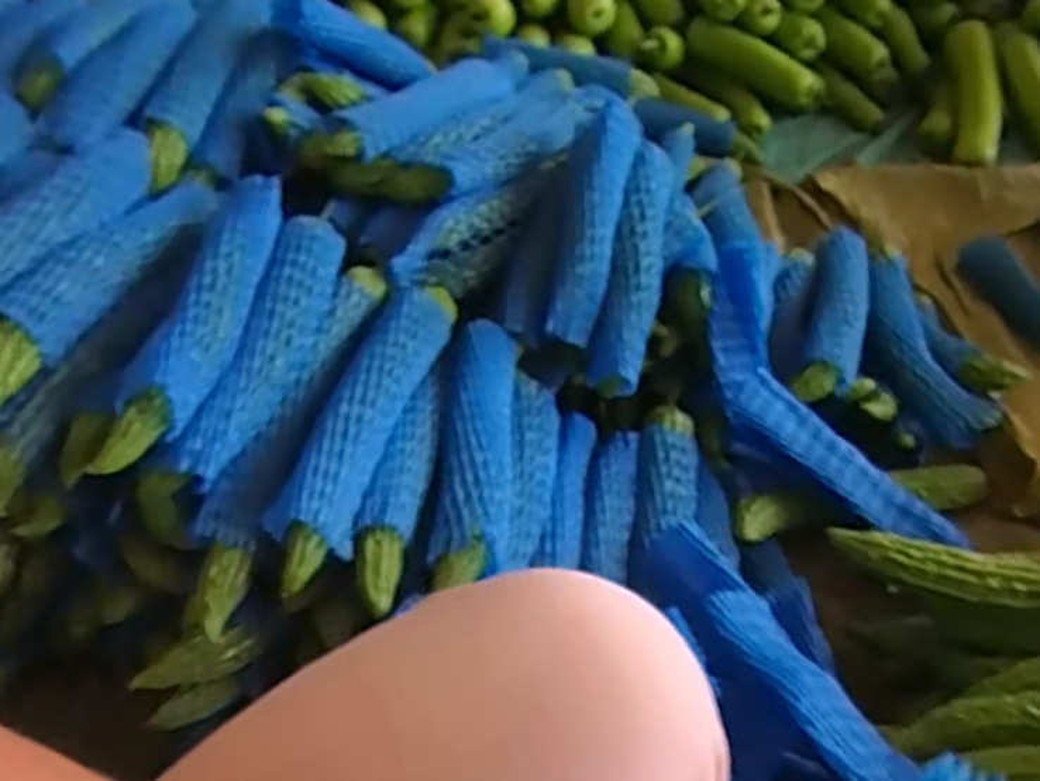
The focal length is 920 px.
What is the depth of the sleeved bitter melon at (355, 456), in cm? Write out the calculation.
Endpoints: (447, 290), (281, 597)
Real span ≈ 25.9 cm
Span in pixels = √((447 - 281)² + (597 - 290)²) = 349 px
Distance from the camera = focal length · real span / span in pixels = 920 · 25.9 / 349 = 68.3 cm
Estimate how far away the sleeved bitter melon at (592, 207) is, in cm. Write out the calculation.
Endpoints: (618, 98), (560, 341)
Real span ≈ 21.9 cm
Span in pixels = √((618 - 560)² + (341 - 98)²) = 250 px
Distance from the camera = focal length · real span / span in pixels = 920 · 21.9 / 250 = 80.6 cm
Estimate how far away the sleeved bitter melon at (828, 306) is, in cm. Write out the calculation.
Endpoints: (851, 230), (816, 402)
Real span ≈ 18.1 cm
Span in pixels = √((851 - 816)² + (402 - 230)²) = 176 px
Distance from the camera = focal length · real span / span in pixels = 920 · 18.1 / 176 = 94.6 cm
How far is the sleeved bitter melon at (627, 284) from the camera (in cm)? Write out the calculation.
Endpoints: (664, 153), (607, 395)
Real span ≈ 22.0 cm
Span in pixels = √((664 - 607)² + (395 - 153)²) = 249 px
Distance from the camera = focal length · real span / span in pixels = 920 · 22.0 / 249 = 81.3 cm
